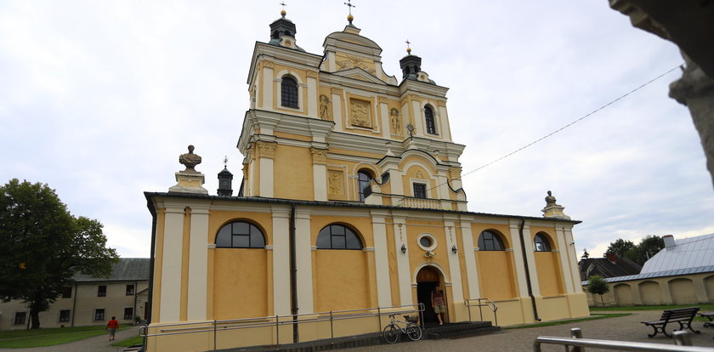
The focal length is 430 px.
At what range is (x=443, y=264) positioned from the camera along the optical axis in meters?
18.2

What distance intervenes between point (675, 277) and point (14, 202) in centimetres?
4999

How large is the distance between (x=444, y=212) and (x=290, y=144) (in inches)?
333

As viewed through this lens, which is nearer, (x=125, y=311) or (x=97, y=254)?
(x=97, y=254)

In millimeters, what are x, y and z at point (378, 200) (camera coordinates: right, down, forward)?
(978, 1093, 19203)

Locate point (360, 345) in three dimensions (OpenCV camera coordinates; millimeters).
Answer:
(124, 5511, 13828)

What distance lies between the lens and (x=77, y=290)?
45.3m

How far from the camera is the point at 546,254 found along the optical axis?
21.8 m

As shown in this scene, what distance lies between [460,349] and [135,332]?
27.8m

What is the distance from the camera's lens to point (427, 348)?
12.7 meters

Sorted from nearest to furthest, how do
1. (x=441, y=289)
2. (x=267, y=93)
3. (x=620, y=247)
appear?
1. (x=441, y=289)
2. (x=267, y=93)
3. (x=620, y=247)

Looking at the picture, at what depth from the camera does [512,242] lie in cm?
2038

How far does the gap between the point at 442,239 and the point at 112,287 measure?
4339 cm

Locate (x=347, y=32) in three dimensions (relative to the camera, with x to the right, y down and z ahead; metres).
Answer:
(-0.61, -8.89, 26.42)

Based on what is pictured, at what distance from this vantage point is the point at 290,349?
12.5 m

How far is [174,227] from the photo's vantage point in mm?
13898

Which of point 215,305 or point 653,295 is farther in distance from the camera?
point 653,295

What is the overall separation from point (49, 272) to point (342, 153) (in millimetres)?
26932

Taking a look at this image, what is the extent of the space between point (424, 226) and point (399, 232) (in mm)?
1352

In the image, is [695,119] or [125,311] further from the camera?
[125,311]

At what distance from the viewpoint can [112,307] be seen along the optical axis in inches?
1831

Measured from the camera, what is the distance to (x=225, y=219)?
14844mm

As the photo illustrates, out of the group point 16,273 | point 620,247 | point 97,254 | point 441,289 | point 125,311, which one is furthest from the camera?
point 620,247
